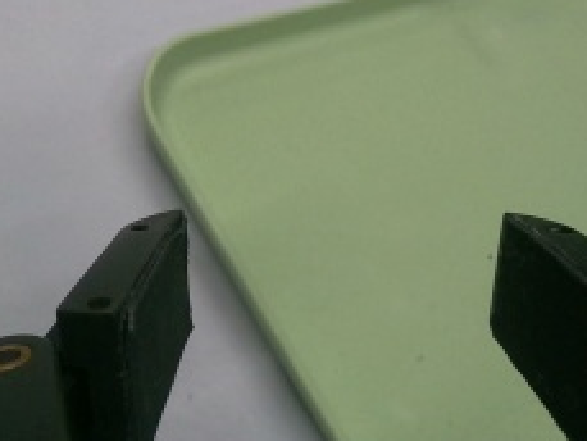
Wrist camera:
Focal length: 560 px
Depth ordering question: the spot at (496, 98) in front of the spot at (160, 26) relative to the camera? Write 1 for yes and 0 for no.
0
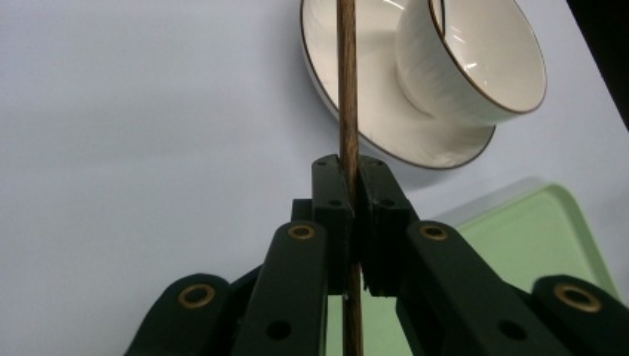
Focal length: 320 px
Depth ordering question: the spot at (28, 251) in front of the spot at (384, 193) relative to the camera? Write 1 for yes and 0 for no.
0
